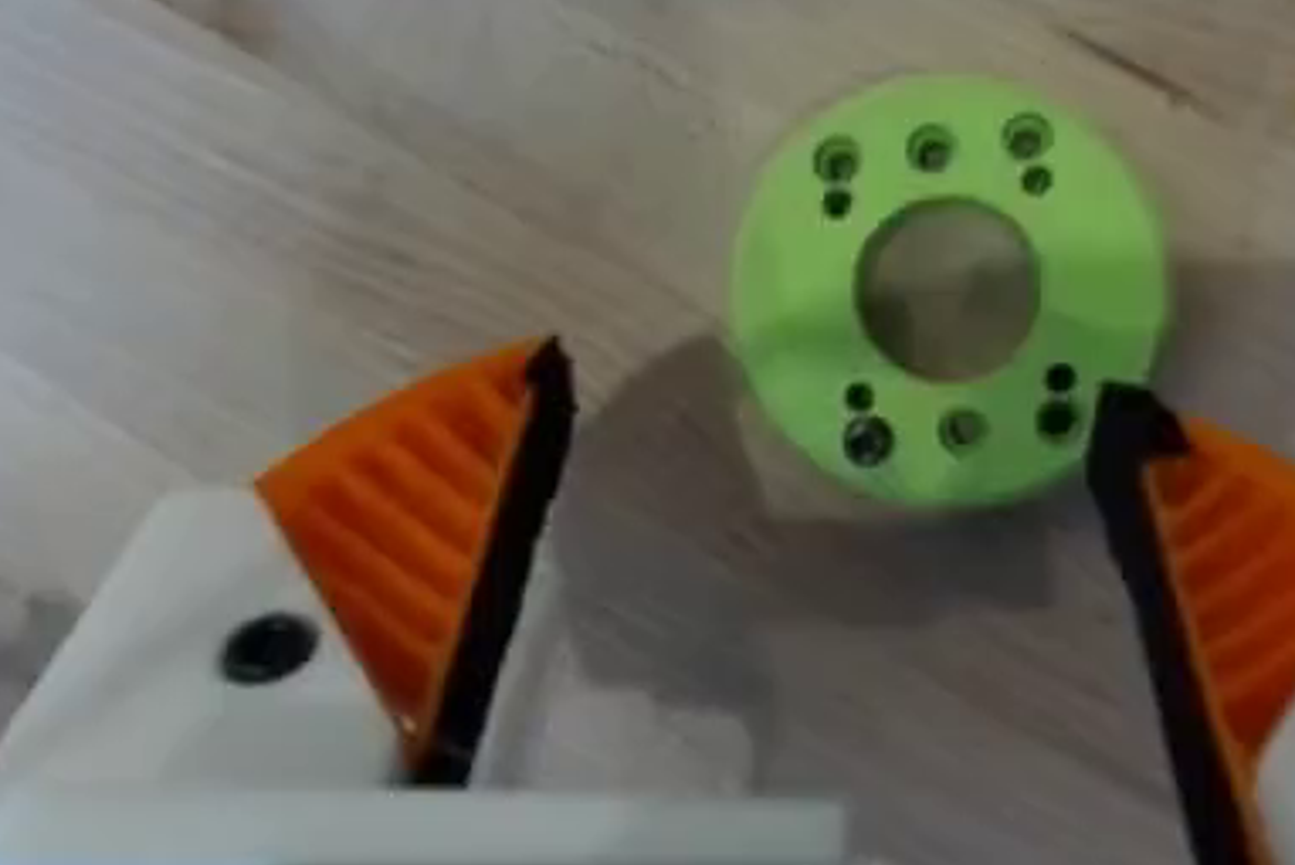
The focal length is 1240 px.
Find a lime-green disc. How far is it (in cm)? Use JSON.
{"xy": [927, 140], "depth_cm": 25.3}
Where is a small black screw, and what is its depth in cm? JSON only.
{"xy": [272, 642], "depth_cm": 14.0}
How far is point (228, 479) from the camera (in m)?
0.284
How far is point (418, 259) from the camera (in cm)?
28.1
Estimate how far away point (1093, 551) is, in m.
0.260
